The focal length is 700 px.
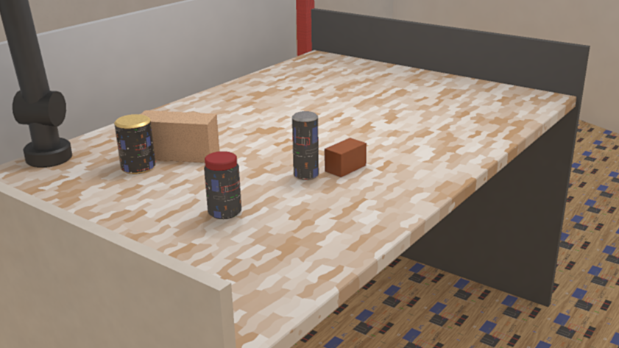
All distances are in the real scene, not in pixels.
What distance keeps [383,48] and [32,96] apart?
1.12m

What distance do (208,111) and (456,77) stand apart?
0.74 metres

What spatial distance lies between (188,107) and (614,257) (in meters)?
1.55

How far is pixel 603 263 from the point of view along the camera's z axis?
2.39 meters

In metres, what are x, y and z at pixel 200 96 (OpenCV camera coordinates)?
(-0.302, -0.216, 1.943)

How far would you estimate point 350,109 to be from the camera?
1.82 meters

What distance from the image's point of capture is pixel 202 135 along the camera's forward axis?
149.6 cm

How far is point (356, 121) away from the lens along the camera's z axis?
1.74m

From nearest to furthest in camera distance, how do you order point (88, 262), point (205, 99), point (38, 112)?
point (88, 262) → point (38, 112) → point (205, 99)

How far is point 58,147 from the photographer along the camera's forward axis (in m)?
1.53

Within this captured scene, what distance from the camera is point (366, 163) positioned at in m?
1.49

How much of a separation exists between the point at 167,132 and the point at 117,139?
0.356ft

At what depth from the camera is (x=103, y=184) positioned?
1434 mm

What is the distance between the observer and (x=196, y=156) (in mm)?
1519

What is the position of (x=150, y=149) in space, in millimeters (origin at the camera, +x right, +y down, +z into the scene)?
(-334, -51, 1473)

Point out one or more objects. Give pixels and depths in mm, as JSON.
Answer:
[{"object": "can", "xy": [305, 145], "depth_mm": 1398}, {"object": "box", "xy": [345, 157], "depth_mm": 1434}]

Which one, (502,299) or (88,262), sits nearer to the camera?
(88,262)

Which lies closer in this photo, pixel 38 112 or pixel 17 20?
pixel 17 20
